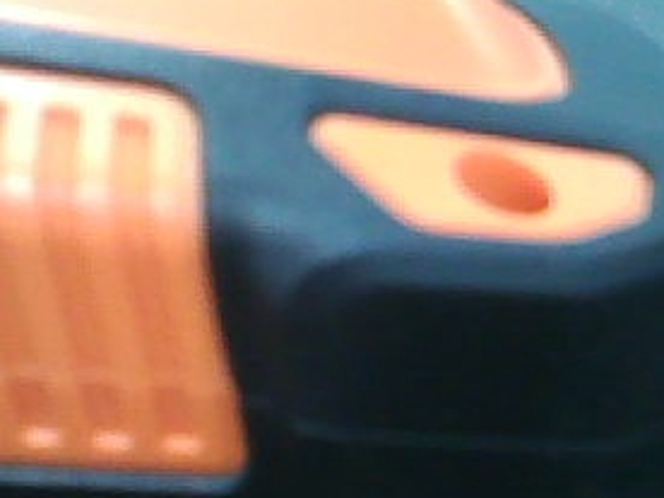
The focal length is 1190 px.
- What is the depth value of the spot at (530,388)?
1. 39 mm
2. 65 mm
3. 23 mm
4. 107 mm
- 2
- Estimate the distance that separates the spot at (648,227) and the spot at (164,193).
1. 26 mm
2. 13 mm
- 1
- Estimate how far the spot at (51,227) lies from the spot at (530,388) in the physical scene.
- 27 mm.
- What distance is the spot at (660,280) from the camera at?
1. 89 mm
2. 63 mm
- 2
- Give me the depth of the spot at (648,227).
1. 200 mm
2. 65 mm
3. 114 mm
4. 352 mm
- 2
